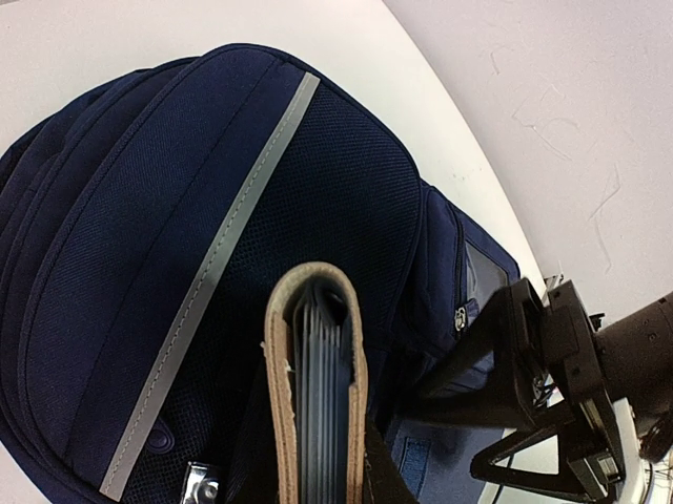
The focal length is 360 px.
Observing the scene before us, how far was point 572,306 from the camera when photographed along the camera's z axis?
13.1 centimetres

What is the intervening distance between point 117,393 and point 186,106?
123mm

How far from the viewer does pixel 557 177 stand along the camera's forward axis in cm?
58.2

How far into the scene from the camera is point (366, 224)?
0.595 feet

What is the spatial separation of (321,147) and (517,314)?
0.125 m

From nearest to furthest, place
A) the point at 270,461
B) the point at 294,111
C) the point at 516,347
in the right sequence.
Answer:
the point at 270,461 → the point at 516,347 → the point at 294,111

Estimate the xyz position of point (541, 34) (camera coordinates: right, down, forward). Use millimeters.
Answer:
(387, -383, 491)

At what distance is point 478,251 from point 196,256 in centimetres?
22.7

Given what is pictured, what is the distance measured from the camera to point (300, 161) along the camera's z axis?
0.543 feet

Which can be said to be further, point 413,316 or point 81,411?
point 413,316

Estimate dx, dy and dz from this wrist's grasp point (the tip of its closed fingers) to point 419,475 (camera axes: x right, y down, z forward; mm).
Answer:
(56, 90, 92)

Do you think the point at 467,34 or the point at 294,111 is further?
the point at 467,34

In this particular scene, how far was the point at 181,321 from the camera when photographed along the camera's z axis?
12.4 centimetres

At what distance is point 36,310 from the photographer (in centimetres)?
9.6

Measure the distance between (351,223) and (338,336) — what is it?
0.107 m

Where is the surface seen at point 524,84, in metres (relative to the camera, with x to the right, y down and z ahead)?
(0.370, -0.303, 0.557)

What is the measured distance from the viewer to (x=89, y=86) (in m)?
0.261

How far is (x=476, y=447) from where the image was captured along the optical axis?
225 mm

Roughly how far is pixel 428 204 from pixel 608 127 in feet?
1.715

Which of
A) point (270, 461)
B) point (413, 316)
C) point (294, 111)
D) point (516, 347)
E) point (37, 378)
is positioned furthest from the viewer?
point (413, 316)

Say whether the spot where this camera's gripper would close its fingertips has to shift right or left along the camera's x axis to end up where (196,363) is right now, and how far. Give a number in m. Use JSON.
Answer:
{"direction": "left", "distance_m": 0.050}

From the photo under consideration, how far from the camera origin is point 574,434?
10.8 centimetres

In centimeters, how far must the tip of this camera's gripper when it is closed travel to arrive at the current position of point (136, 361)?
7.2

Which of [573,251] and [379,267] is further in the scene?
[573,251]

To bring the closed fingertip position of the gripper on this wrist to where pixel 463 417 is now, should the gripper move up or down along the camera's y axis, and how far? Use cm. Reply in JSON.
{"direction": "down", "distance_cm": 3.3}

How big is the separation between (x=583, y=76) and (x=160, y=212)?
0.683 m

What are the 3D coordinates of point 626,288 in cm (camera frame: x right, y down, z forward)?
(60.6, 8.7, 54.8)
